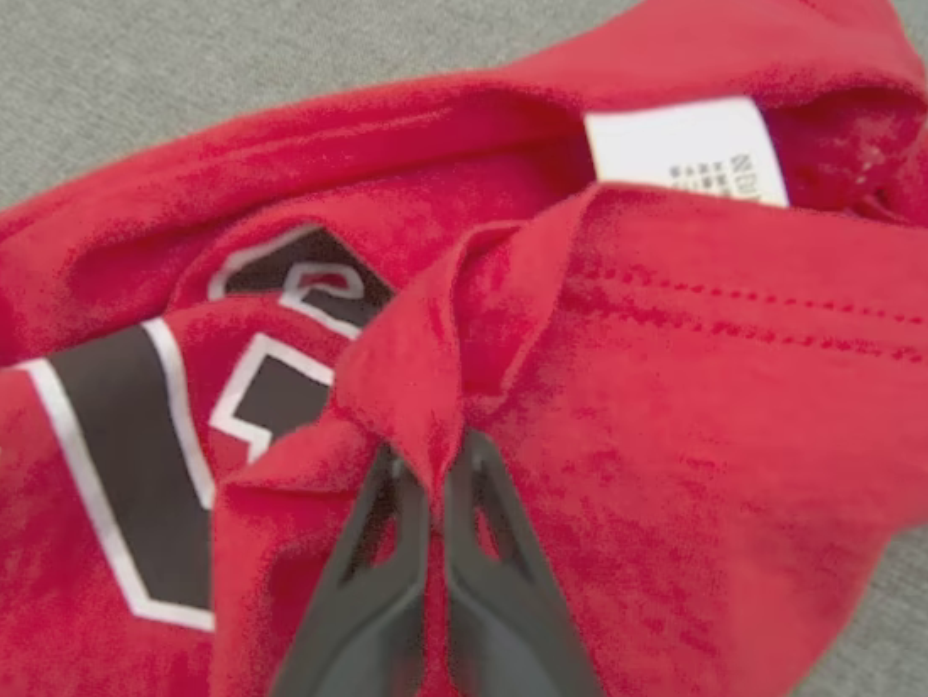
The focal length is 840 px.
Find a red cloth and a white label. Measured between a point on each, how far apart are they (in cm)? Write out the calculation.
Red cloth: pixel (759, 344), depth ≈ 11.8 cm
White label: pixel (690, 151), depth ≈ 12.0 cm
Difference in the image plane ≈ 2.9 cm
Depth difference = 12.0 − 11.8 = 0.2 cm
Distance = √(difference in the image plane² + depth difference²) = √(2.9² + 0.2²) = 2.9 cm
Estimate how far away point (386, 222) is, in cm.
12.0
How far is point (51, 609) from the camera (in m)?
0.11
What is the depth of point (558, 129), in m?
0.13
